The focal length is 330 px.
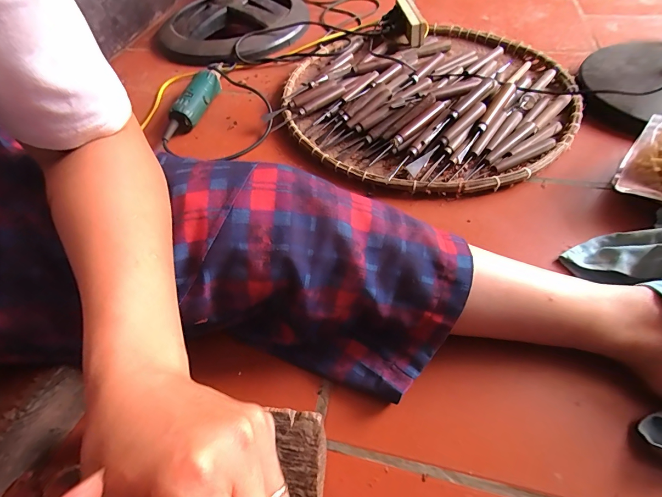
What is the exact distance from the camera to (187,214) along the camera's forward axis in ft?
0.902

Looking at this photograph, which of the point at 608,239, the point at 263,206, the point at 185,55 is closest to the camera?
the point at 263,206

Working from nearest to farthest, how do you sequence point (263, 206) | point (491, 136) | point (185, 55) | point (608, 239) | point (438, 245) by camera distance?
point (263, 206)
point (438, 245)
point (608, 239)
point (491, 136)
point (185, 55)

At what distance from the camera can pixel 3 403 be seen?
30.1cm

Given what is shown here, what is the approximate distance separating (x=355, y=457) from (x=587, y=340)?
25.1 cm

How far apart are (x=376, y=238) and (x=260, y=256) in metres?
0.104

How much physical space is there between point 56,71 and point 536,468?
477 mm

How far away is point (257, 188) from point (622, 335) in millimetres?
364

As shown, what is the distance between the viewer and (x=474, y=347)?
0.359 m

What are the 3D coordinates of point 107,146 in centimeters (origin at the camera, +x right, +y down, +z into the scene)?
(-16.5, -7.5, 24.6)

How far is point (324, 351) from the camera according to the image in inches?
14.21

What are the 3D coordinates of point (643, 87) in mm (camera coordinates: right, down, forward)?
(537, -276, 573)

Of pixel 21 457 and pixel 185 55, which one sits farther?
pixel 185 55

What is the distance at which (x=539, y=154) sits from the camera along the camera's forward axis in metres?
0.512

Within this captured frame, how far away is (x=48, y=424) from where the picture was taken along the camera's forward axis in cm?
31.9

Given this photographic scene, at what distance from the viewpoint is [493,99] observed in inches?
21.98

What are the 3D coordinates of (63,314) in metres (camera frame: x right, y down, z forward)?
(-0.224, 0.055, 0.278)

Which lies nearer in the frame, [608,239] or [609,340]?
[609,340]

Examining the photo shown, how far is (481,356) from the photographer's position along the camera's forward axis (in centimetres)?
35.6

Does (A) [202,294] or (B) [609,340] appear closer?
(A) [202,294]

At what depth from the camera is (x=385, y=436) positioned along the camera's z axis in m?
0.329

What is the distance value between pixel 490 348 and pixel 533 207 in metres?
0.238

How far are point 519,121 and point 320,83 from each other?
37.4 centimetres
